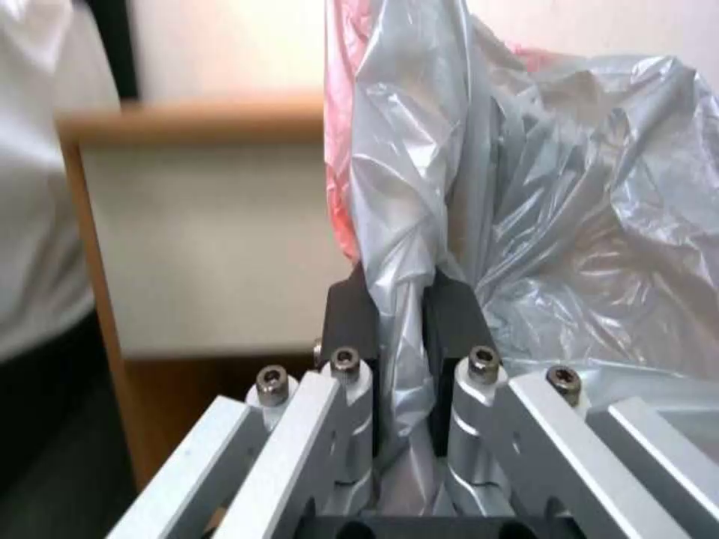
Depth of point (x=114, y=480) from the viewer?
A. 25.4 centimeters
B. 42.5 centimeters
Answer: B
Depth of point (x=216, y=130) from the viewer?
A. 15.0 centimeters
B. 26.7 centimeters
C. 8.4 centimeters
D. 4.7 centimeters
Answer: B
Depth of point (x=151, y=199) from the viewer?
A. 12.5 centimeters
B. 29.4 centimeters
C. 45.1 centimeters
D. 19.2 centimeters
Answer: B
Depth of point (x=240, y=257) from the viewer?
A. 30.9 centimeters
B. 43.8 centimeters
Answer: A
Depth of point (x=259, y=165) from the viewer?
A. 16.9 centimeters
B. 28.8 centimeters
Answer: B
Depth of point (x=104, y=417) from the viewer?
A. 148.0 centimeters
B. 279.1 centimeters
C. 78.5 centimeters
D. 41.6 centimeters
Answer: D
